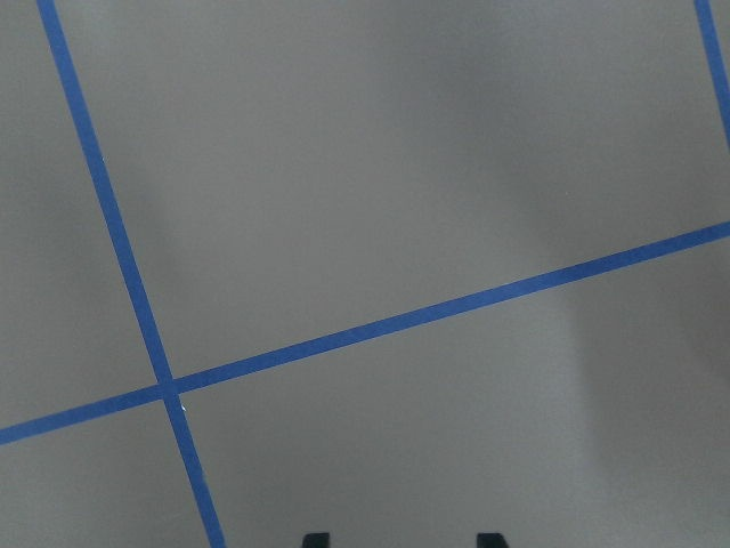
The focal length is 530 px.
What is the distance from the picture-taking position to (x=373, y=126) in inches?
13.23

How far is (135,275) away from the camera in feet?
1.101

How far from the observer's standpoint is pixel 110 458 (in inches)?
13.58

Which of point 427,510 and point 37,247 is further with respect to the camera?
point 427,510

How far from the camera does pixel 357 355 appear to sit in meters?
0.347

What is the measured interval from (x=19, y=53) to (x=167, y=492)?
11.49 inches

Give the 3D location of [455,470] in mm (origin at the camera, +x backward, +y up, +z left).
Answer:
(-357, -131, -61)

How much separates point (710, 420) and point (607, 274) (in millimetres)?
126

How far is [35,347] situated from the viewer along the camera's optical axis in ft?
1.105

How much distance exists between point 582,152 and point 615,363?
0.142 meters

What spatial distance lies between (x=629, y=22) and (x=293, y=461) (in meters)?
0.359

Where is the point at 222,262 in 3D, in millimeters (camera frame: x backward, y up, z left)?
(-338, 9, 91)

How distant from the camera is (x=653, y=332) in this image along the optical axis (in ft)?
1.165

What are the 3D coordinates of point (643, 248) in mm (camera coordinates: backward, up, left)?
(-350, 19, -185)

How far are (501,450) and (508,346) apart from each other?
71mm

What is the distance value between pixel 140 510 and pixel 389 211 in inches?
10.07

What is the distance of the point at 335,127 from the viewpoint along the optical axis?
13.19 inches

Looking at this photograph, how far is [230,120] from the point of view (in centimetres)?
33.1

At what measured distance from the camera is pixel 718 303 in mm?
356
